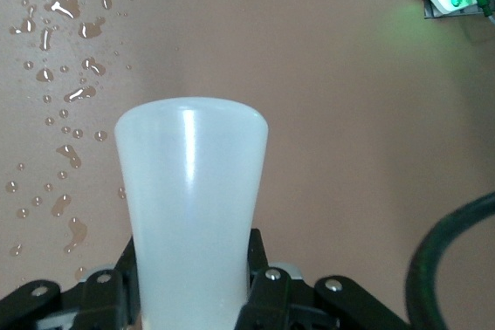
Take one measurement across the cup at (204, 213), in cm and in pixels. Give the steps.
Physical size: about 4.8 cm
Opposite edges: (129, 213), (252, 213)
Apparent size = 252 - 129 = 123 px
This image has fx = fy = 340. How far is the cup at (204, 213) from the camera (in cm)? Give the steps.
Depth = focal length * physical size / apparent size = 340 * 4.8 / 123 = 13.3 cm
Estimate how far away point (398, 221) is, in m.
0.462
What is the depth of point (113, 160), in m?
0.372
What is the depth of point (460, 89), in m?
0.523
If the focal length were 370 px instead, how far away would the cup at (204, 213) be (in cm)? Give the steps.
Depth = focal length * physical size / apparent size = 370 * 4.8 / 123 = 14.4 cm
